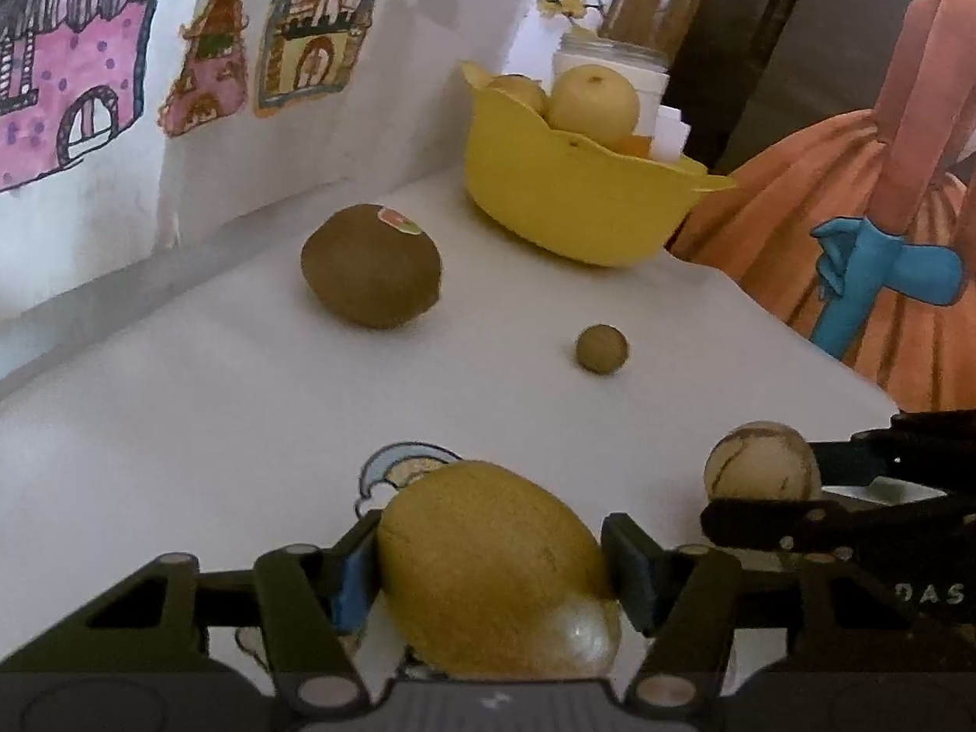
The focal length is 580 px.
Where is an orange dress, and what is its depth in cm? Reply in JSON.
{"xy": [904, 197], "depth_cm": 60.3}
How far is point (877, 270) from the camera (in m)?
0.66
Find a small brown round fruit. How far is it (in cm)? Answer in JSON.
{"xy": [601, 350], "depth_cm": 29.7}
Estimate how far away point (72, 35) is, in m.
0.11
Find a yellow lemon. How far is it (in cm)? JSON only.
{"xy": [493, 569], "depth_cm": 12.4}
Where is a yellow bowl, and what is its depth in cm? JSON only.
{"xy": [570, 197], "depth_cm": 35.4}
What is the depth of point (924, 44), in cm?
48.9
